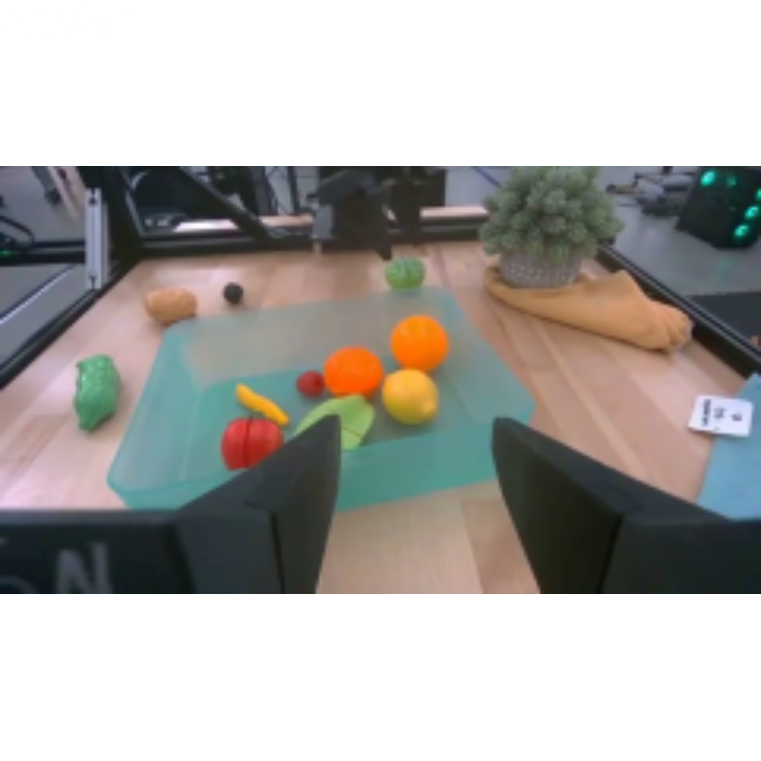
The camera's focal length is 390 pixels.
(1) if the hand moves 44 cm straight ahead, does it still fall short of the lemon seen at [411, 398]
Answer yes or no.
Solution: no
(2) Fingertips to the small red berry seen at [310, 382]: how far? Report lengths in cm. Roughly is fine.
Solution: 25 cm
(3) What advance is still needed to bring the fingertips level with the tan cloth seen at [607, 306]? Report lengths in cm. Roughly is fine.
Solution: 32 cm
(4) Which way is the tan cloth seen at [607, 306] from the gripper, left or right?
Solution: right
